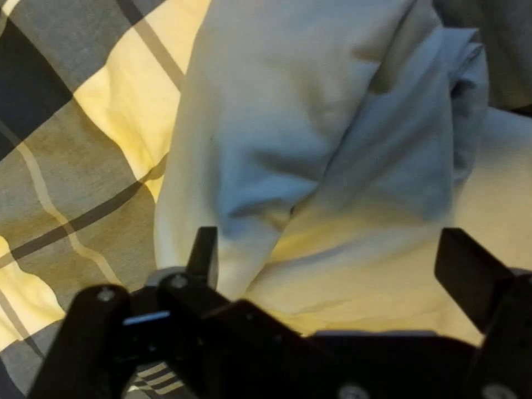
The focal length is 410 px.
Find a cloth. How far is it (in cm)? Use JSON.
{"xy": [332, 107], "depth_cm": 17.3}
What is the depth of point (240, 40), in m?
0.192
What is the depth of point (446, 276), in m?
0.152
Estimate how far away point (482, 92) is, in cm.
19.1
